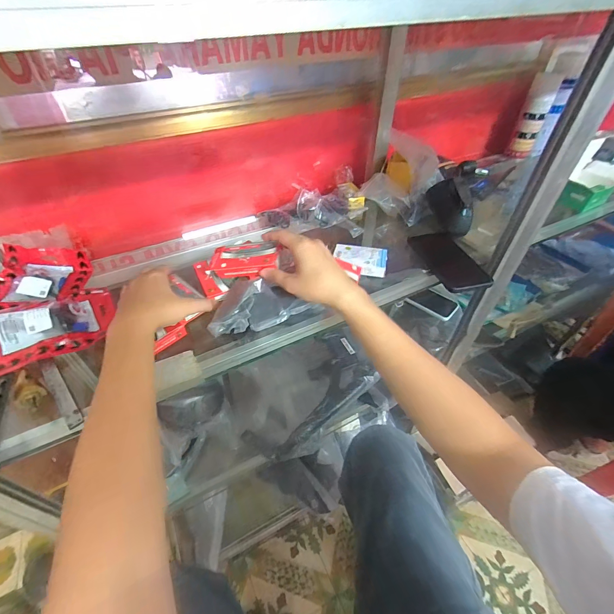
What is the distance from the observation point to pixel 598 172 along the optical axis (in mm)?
705

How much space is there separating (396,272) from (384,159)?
268 millimetres

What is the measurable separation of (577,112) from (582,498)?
418 millimetres

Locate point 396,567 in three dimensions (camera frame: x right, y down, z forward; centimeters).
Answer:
(13.6, 40.2, 48.4)

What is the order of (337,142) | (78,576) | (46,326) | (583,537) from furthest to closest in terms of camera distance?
(337,142) > (46,326) > (583,537) > (78,576)

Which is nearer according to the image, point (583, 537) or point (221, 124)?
point (583, 537)

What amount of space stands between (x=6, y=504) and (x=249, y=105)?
0.77 meters

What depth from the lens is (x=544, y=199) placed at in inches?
18.39

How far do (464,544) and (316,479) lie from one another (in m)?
0.46

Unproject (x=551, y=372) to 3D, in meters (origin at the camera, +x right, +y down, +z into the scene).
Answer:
(0.875, 0.233, 1.147)

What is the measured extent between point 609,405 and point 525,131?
84.8 centimetres

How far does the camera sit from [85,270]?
1.785 ft

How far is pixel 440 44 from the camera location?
672mm

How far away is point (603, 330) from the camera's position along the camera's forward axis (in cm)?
128.5

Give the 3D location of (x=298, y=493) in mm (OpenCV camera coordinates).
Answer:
(-28, 583, 967)

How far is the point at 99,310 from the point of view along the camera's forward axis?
1.552 ft

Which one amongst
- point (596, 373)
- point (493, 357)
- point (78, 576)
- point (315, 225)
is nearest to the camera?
point (78, 576)

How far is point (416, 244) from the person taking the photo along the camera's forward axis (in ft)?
2.19

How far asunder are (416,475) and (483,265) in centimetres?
38.8

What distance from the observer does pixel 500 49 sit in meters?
0.97

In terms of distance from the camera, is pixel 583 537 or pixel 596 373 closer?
pixel 583 537

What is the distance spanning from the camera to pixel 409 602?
455 millimetres

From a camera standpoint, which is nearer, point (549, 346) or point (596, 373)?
point (596, 373)
